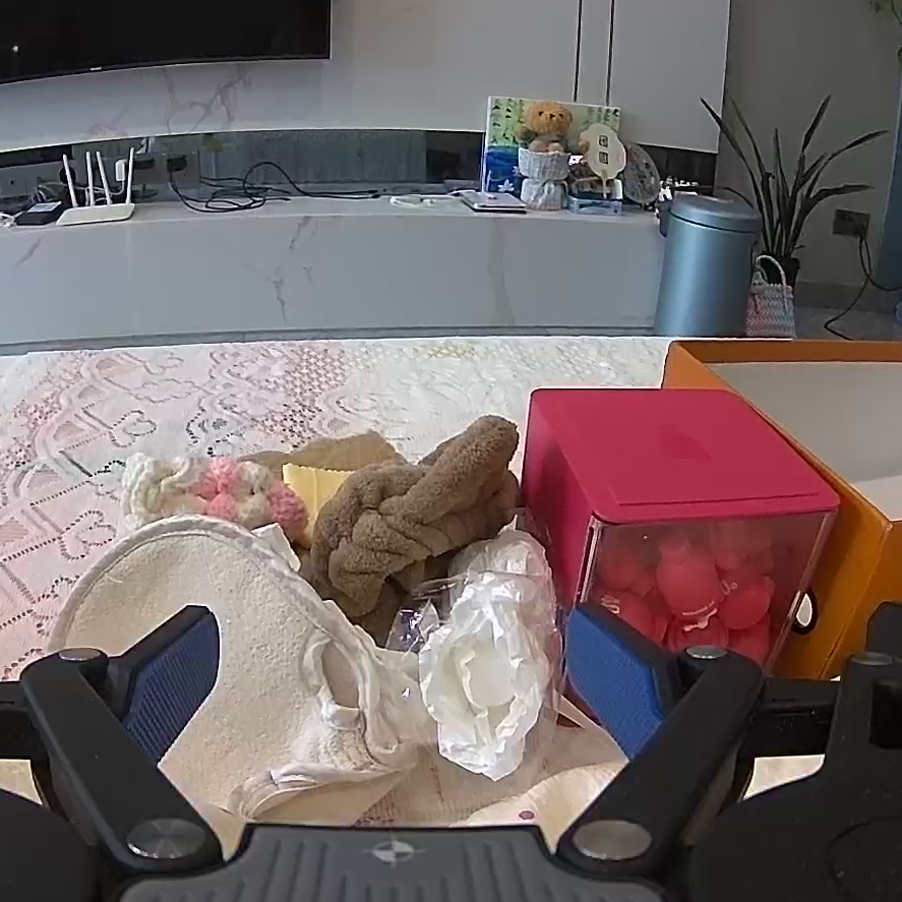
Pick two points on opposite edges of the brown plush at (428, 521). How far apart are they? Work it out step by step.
Actual span ≈ 5.0 cm
Endpoints: (377, 466), (456, 552)
Span in the image = √((456 − 377)² + (552 − 466)²) = 117 px
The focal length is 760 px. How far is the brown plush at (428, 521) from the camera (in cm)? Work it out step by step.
Depth = focal length × actual span ÷ span in the image = 760 × 5.0 ÷ 117 = 32.5 cm
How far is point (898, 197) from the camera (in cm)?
214.8
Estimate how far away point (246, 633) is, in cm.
29.3
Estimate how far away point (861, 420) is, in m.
0.502
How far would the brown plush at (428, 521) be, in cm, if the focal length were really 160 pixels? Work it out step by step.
Depth = focal length × actual span ÷ span in the image = 160 × 5.0 ÷ 117 = 6.8 cm
